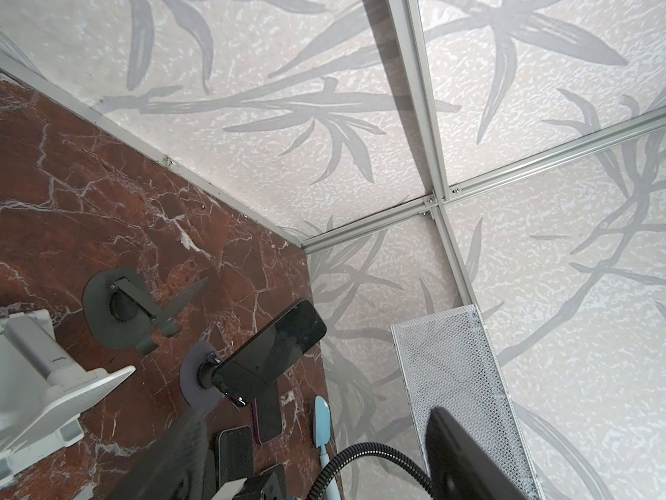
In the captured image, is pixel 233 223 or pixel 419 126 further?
pixel 233 223

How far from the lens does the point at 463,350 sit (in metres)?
0.738

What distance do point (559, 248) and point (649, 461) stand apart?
1.224ft

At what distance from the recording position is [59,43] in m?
0.337

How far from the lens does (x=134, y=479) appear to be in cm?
6.7

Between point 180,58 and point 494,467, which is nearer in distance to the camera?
point 494,467

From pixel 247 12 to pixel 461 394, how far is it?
74.7cm

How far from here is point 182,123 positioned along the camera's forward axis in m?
0.475

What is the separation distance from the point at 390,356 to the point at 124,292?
24.71 inches

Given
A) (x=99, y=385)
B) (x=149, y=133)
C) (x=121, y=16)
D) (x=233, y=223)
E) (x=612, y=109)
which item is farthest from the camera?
(x=612, y=109)

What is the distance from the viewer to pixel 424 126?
54.8 centimetres

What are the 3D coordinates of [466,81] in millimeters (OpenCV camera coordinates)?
(211, -252, 531)

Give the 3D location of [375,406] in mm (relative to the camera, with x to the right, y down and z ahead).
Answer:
(98, 347, 808)

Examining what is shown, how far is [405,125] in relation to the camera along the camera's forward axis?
593 mm

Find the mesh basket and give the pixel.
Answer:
[448, 352]

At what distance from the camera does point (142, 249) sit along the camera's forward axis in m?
0.407

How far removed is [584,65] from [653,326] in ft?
1.536

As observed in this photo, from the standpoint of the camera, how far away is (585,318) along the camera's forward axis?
69.7cm
